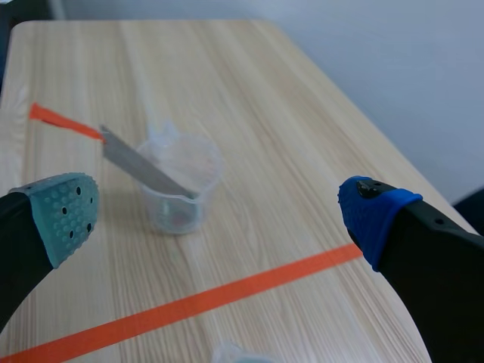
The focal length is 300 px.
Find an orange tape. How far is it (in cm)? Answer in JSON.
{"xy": [85, 342], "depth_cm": 26.7}
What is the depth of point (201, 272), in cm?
32.7
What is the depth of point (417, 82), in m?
0.821
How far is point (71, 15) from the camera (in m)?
0.721
